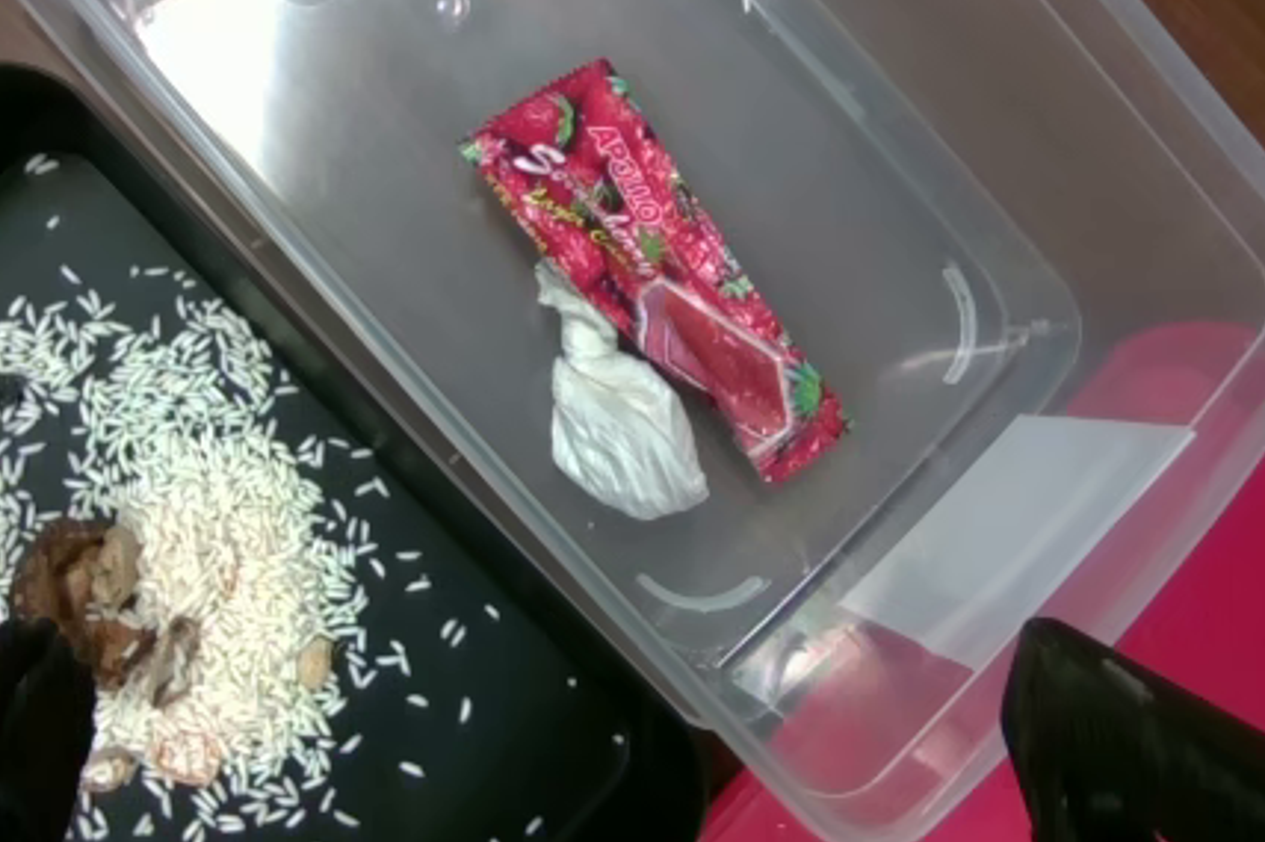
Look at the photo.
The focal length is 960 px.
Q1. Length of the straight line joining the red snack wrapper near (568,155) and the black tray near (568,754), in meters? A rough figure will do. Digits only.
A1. 0.17

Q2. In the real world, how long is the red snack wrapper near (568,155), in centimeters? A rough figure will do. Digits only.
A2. 13

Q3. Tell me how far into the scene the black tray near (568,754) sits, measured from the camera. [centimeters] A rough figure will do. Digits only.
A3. 28

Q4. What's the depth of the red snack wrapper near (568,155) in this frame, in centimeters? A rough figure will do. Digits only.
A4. 28

